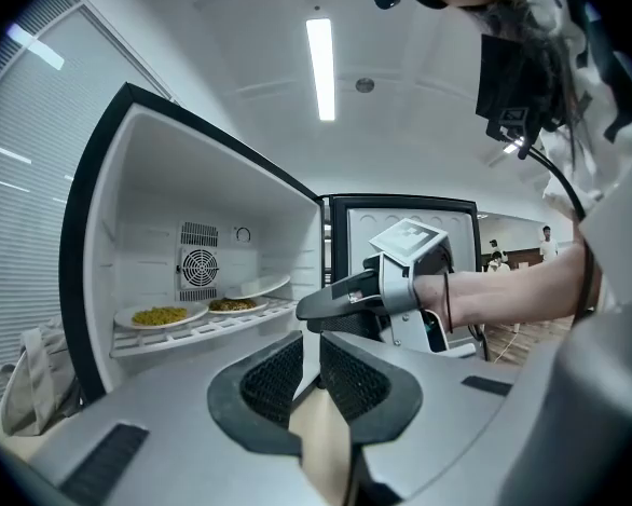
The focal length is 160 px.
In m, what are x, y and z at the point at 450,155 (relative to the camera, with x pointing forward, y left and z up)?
(2.430, -2.695, 1.909)

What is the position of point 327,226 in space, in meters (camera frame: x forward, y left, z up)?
(0.379, -0.027, 0.064)

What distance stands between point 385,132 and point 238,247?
3.358 m

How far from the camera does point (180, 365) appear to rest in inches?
9.36

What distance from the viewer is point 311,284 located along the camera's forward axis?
38.2cm

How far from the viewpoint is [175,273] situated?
0.881 feet

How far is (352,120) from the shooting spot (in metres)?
2.281

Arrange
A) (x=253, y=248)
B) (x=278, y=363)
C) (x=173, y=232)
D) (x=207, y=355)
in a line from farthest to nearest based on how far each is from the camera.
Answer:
1. (x=253, y=248)
2. (x=207, y=355)
3. (x=173, y=232)
4. (x=278, y=363)

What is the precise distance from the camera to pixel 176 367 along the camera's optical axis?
0.227 meters

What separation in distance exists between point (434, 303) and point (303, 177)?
10.006ft

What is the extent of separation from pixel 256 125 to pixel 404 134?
270.8 centimetres

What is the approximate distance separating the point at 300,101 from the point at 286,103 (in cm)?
21.4

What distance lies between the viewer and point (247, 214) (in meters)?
0.394

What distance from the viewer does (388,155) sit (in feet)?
8.570

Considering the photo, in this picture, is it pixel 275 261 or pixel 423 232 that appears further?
pixel 275 261

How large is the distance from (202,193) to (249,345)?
40.8 centimetres

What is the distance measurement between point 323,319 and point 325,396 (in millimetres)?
298

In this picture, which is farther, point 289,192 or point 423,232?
point 289,192

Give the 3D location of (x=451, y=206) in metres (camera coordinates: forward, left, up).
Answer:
(0.346, -0.352, 0.118)

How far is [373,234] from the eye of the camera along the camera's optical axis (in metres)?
0.363

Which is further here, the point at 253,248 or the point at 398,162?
the point at 398,162

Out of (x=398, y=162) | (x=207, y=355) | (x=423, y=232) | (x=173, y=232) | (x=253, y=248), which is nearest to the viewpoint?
(x=423, y=232)

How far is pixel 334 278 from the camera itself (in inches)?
14.03
